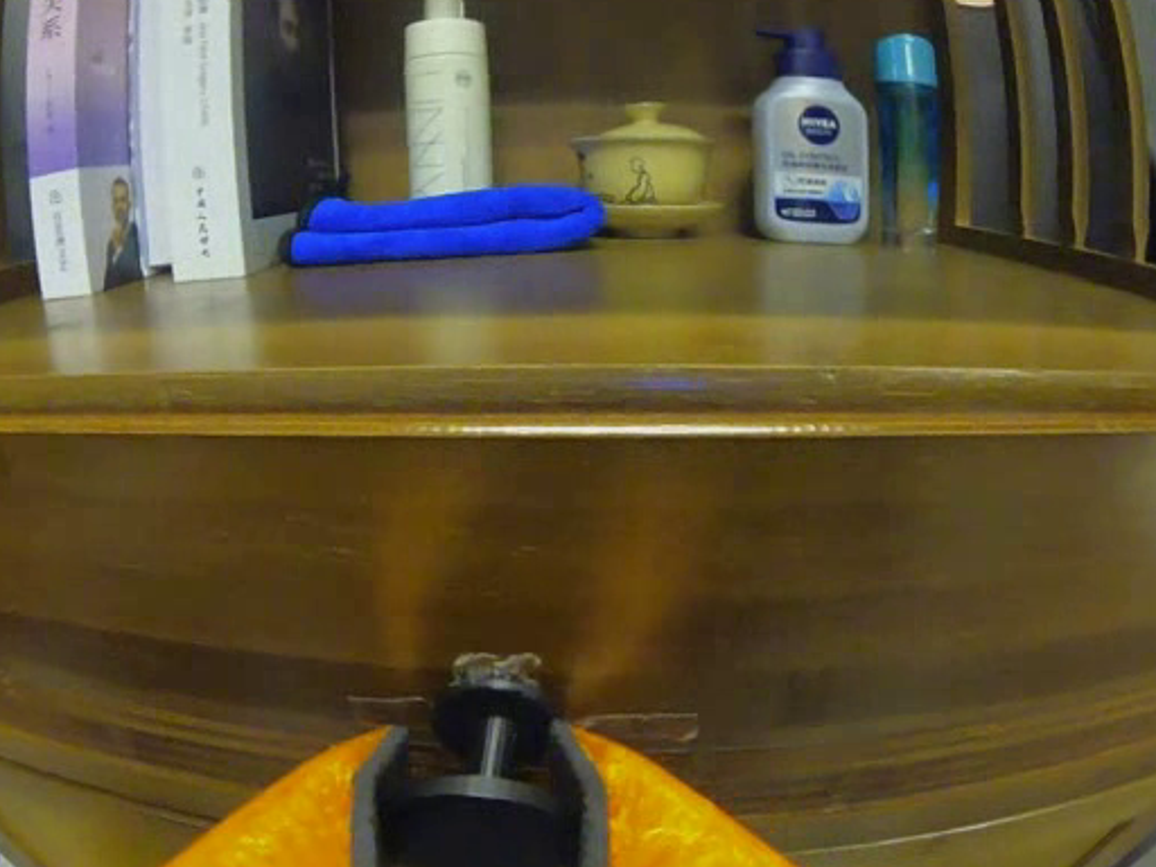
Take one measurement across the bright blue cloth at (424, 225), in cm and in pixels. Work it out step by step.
Physical size ~ 12.7 cm
Edge pixels: (295, 233), (602, 215)
Apparent size = sqrt((602 - 295)**2 + (233 - 215)**2) = 308 px
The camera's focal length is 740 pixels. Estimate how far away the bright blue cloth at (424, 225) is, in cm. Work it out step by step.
Depth = focal length * physical size / apparent size = 740 * 12.7 / 308 = 30.5 cm
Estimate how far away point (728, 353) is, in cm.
12.5
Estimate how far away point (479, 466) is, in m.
0.123
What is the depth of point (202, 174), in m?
0.257
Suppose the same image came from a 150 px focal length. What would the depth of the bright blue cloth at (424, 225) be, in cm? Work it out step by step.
Depth = focal length * physical size / apparent size = 150 * 12.7 / 308 = 6.2 cm
